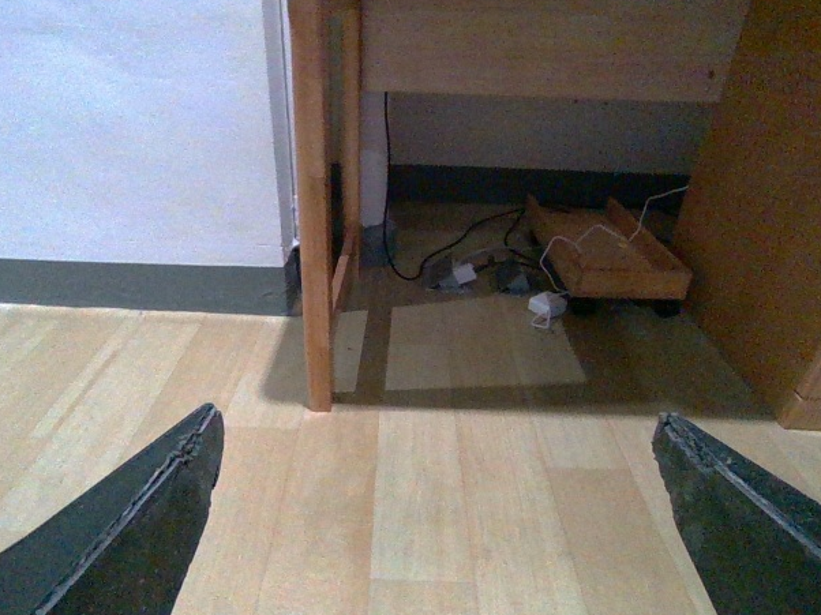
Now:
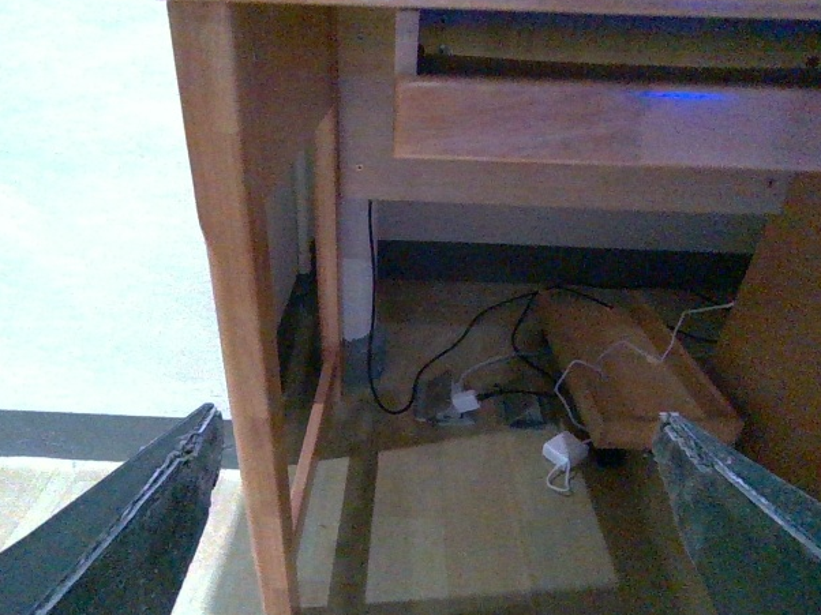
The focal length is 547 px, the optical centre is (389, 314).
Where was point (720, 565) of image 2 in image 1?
on the gripper
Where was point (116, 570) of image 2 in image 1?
on the gripper
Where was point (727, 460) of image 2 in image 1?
on the gripper
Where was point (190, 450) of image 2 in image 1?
on the gripper
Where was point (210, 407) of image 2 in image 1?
on the gripper
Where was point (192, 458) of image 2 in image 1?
on the gripper
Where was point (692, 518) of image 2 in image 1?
on the gripper
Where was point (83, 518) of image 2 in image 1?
on the gripper
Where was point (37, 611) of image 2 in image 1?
on the gripper
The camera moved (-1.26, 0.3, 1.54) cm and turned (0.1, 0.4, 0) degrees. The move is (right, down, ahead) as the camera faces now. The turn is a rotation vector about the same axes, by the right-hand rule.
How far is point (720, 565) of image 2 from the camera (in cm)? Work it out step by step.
Match in image 1: it moves with the camera, so can't triangulate
Estimated depth ≈ 8.4 cm
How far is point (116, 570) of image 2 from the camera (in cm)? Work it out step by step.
Match in image 1: it moves with the camera, so can't triangulate
Estimated depth ≈ 6.9 cm
